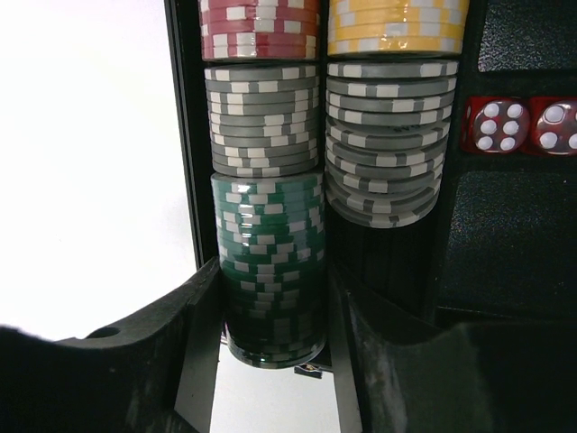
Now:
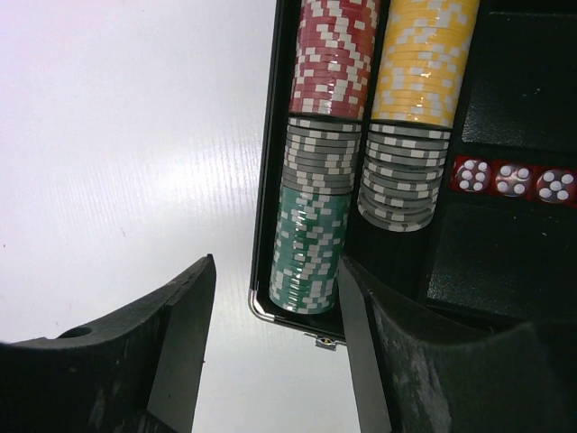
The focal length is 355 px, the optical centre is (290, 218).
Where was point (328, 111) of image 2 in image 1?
[253, 51]
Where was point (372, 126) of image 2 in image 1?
[329, 68]
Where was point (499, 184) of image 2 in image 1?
[544, 137]
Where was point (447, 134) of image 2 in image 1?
[453, 66]
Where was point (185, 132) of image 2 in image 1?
[97, 106]
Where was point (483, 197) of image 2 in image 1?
[517, 158]
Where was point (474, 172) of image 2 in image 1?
[501, 122]
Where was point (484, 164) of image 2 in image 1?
[517, 107]
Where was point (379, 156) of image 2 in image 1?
[342, 116]
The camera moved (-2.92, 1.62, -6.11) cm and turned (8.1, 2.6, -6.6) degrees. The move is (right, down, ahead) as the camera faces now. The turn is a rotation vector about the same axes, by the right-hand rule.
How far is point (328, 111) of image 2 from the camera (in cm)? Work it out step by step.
Match in image 1: (253, 51)
Lens distortion: small
With the camera's turn undone = (253, 51) rotated by (-8.1, -2.6, 6.6) degrees = (255, 104)
Disparity in x = 255 - 328 = -73 px
Pixels from centre = 255 - 290 = -35 px
Depth = (focal length * move right - pixels from centre * move ahead) / disparity = (355 * (-2.92) - (-35) * (-6.11)) / (-73) = (-1036.6 - 213.85) / (-73) = -1250.45 / (-73) = 17.1 cm
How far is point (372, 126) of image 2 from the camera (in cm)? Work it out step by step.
Match in image 1: (329, 68)
Lens distortion: small
With the camera's turn undone = (329, 68) rotated by (-8.1, -2.6, 6.6) degrees = (325, 129)
Disparity in x = 325 - 372 = -47 px
Pixels from centre = 325 - 290 = 35 px
Depth = (focal length * move right - pixels from centre * move ahead) / disparity = (355 * (-2.92) - 35 * (-6.11)) / (-47) = (-1036.6 - (-213.85)) / (-47) = -822.75 / (-47) = 17.5 cm
